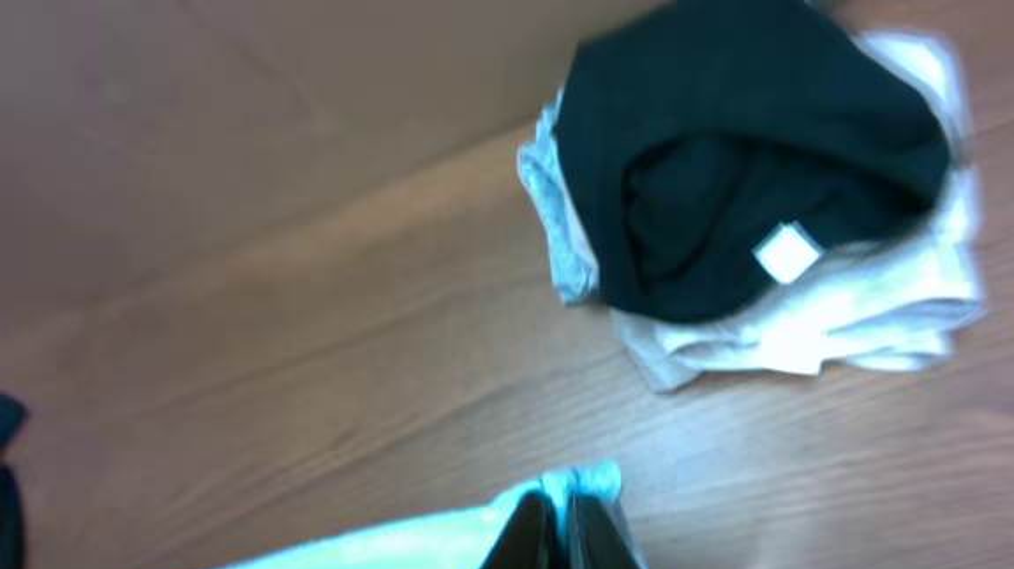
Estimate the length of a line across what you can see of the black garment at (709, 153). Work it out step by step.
Physical span: about 19.9 cm
Opposite edges: (578, 215), (887, 71)
Span in pixels = sqrt((887 - 578)^2 + (215 - 71)^2) = 341 px
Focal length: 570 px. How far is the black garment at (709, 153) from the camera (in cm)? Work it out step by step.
Depth = focal length * physical span / span in pixels = 570 * 19.9 / 341 = 33.3 cm
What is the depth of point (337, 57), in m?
0.443
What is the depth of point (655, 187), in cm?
34.1
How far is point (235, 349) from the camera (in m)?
0.583
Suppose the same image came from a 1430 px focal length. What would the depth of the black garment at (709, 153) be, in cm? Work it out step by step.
Depth = focal length * physical span / span in pixels = 1430 * 19.9 / 341 = 83.5 cm
